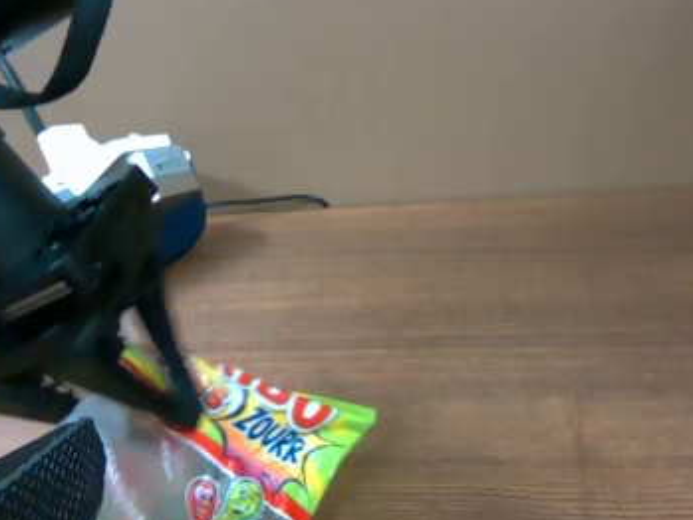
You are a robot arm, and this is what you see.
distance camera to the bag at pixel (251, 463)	30.9 centimetres
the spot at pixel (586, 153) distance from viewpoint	58.1 centimetres
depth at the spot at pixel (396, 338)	43.9 centimetres
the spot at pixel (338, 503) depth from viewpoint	32.6 centimetres
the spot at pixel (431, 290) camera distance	48.5 centimetres
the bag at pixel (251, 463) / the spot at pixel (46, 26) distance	20.1 centimetres
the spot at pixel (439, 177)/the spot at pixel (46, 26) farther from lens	the spot at pixel (439, 177)
